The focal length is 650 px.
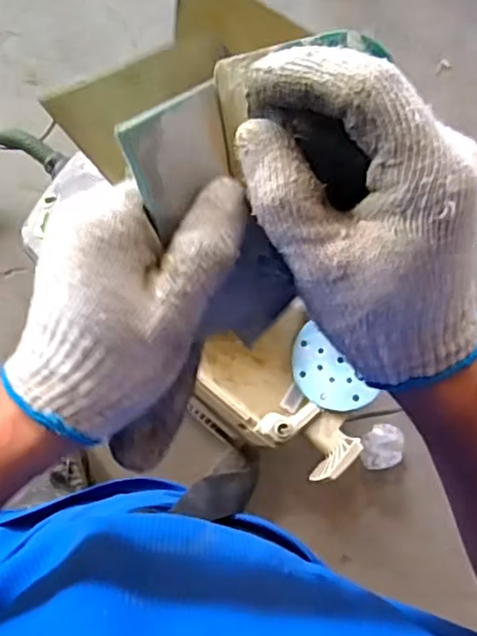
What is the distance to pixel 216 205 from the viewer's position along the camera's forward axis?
0.255 m

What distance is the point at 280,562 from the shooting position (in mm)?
380

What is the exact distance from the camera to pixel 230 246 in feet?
0.831

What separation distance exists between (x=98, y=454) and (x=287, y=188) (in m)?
1.210

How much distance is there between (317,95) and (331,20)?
4.849ft

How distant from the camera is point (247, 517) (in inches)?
17.70

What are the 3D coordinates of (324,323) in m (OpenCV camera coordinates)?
(0.034, 0.002, 0.269)

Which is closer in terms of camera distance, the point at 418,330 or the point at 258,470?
the point at 418,330

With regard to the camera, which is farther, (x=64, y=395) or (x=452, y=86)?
(x=452, y=86)

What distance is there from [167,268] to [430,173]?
0.098 m

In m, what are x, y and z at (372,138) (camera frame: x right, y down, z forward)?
(0.045, -0.061, 0.231)

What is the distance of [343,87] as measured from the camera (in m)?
0.226

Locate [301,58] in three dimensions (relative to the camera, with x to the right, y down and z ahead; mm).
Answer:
(21, -89, 233)

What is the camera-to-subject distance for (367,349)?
0.877 feet

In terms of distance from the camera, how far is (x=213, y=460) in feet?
4.348

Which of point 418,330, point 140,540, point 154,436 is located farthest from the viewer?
point 140,540

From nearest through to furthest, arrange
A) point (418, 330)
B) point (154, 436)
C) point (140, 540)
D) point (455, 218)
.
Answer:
point (455, 218), point (418, 330), point (154, 436), point (140, 540)

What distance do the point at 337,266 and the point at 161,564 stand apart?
0.593ft

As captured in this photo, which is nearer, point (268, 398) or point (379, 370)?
point (379, 370)

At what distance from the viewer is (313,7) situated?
1.554m

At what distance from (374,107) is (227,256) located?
2.86 inches

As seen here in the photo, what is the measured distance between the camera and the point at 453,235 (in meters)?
0.241

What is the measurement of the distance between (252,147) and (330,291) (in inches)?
2.43
